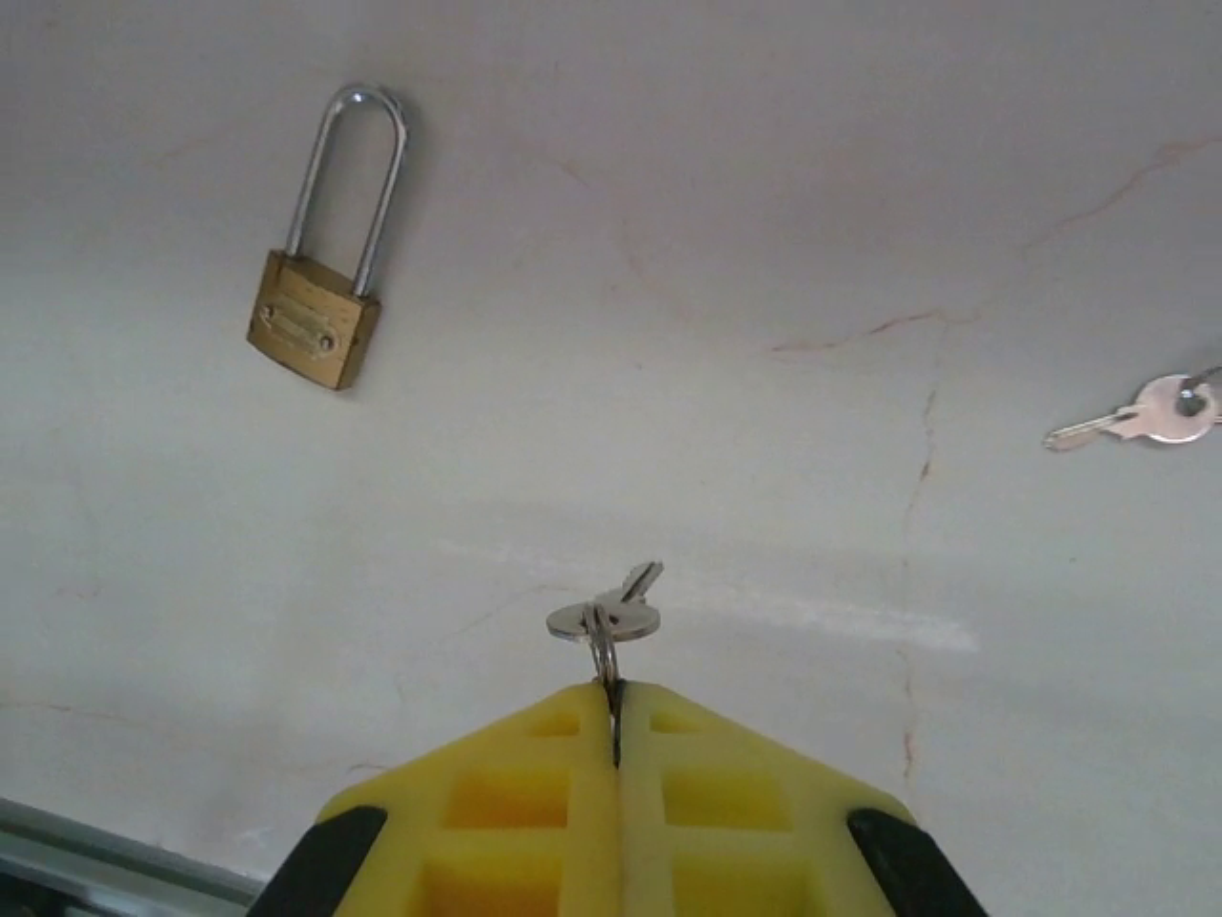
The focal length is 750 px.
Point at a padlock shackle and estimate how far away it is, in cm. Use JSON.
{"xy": [358, 94], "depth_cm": 18.1}
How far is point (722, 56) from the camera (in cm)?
15.9
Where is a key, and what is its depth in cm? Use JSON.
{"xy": [1156, 415], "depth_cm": 15.6}
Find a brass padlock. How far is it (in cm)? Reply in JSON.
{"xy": [316, 316], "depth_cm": 19.0}
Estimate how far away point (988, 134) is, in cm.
15.0
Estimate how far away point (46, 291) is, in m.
0.223
